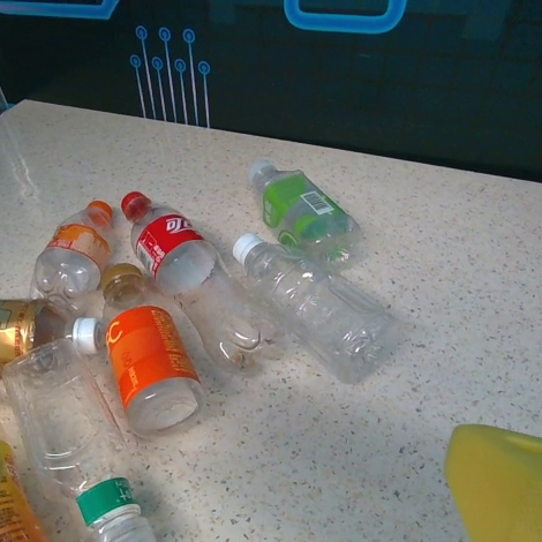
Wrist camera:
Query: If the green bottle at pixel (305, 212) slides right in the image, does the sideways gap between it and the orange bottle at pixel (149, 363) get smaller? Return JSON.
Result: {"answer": "no"}
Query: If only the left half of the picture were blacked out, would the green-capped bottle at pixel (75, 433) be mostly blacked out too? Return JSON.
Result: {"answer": "yes"}
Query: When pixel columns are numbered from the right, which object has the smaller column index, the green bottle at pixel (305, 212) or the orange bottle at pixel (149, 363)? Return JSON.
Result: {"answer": "the green bottle"}
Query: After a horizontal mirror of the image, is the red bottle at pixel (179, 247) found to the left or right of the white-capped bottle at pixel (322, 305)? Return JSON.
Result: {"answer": "right"}
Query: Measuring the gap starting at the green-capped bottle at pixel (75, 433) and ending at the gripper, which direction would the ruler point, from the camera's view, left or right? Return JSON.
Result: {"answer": "right"}
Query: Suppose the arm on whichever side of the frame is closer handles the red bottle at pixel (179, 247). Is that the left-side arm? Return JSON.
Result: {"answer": "yes"}
